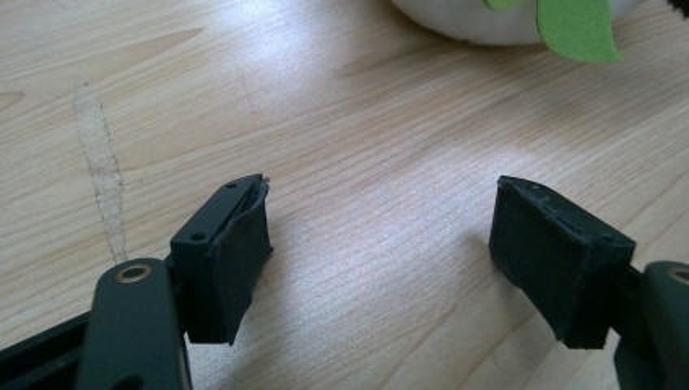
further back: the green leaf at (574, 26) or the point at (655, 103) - The point at (655, 103).
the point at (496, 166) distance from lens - 118 millimetres.
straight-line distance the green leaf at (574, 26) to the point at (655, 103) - 58 millimetres.
